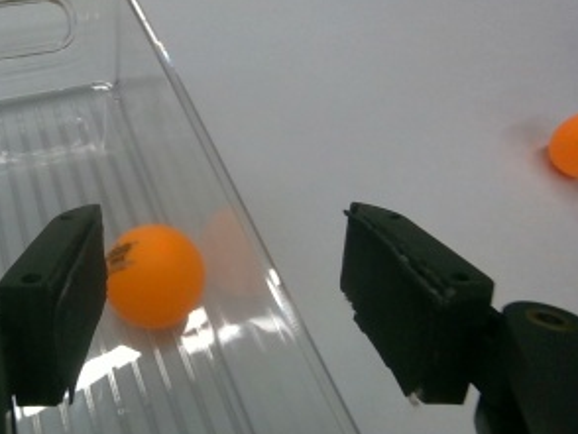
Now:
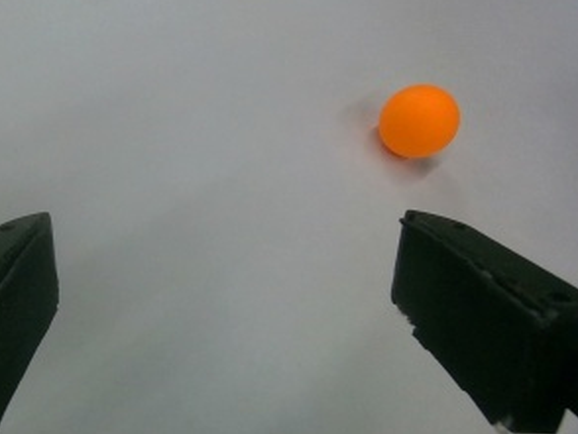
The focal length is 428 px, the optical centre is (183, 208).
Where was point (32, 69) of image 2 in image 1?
[232, 66]
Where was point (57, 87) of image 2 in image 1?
[253, 83]
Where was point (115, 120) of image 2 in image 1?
[302, 116]
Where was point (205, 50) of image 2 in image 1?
[377, 63]
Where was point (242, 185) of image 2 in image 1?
[415, 184]
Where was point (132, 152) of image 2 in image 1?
[318, 144]
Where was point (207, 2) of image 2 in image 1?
[377, 22]
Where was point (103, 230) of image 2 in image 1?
[297, 205]
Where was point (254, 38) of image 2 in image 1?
[421, 57]
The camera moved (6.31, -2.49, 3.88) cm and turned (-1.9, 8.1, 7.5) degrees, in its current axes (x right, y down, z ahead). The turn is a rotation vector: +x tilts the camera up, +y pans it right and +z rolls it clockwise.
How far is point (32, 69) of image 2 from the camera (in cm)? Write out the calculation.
Match in image 1: (232, 66)
Lens distortion: small
Corrected for the turn = (232, 66) rotated by (1.9, -8.1, -7.5) degrees = (152, 49)
Shift in x = 152 − 32 = 120 px
Pixels from centre = 152 − 183 = -31 px
Depth = (focal length × move right − pixels from centre × move ahead) / shift = (428 × 6.31 − (-31) × 3.88) / 120 = (2700.68 − (-120.28)) / 120 = 2820.96 / 120 = 23.5 cm
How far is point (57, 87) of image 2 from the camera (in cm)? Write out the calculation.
Match in image 1: (253, 83)
Lens distortion: small
Corrected for the turn = (253, 83) rotated by (1.9, -8.1, -7.5) degrees = (175, 65)
Shift in x = 175 − 57 = 118 px
Pixels from centre = 175 − 183 = -8 px
Depth = (focal length × move right − pixels from centre × move ahead) / shift = (428 × 6.31 − (-8) × 3.88) / 118 = (2700.68 − (-31.04)) / 118 = 2731.72 / 118 = 23.2 cm
